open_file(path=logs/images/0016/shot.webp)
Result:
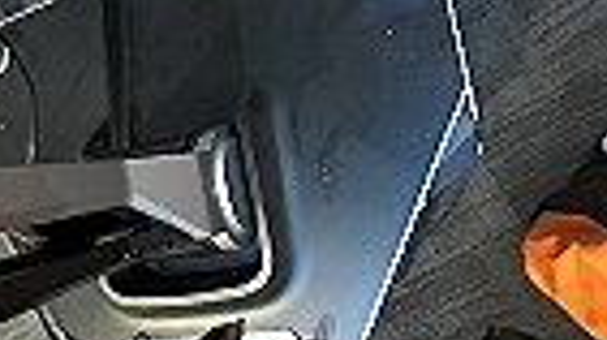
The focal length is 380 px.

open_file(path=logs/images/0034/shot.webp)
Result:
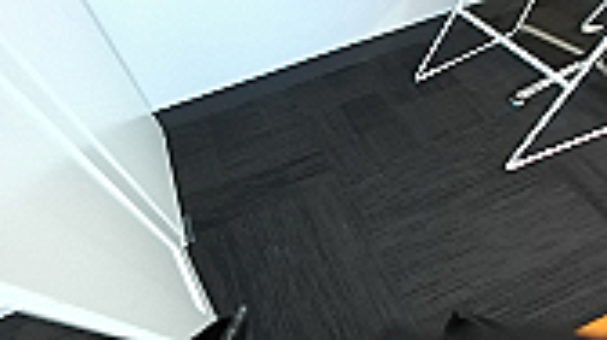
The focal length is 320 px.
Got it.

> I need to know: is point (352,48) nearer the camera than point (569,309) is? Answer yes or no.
no
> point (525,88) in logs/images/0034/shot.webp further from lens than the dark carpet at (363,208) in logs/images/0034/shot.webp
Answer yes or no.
yes
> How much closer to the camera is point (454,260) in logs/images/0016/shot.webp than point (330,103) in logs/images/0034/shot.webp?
611 millimetres
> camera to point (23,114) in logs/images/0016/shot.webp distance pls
526 millimetres
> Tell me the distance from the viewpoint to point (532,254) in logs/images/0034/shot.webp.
887 millimetres
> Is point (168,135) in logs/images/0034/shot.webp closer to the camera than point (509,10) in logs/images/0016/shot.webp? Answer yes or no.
no
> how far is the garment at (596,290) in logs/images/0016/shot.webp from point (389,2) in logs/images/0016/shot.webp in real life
370 millimetres
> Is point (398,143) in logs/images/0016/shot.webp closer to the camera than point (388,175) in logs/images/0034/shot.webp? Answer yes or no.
yes
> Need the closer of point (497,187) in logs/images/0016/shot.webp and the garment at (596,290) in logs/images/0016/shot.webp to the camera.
the garment at (596,290) in logs/images/0016/shot.webp
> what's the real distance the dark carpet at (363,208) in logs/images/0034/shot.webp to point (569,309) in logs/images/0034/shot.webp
580 millimetres
